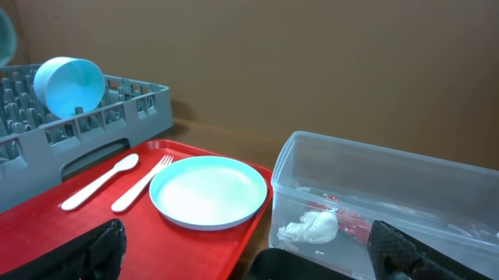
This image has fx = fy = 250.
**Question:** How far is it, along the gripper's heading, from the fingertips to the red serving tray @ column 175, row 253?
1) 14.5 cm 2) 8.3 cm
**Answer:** 1

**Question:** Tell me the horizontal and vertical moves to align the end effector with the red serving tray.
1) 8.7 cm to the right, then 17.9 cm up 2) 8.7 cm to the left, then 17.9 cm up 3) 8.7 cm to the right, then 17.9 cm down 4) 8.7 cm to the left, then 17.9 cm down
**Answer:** 4

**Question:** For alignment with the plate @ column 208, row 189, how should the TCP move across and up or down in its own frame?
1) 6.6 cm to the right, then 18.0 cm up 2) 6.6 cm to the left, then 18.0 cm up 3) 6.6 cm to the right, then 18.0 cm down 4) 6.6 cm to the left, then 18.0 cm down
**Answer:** 4

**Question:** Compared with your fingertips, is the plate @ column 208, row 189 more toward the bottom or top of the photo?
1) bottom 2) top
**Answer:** 2

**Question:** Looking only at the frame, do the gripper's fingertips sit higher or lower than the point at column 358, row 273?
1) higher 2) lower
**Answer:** 1

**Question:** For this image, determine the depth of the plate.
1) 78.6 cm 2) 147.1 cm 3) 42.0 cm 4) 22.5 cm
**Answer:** 3

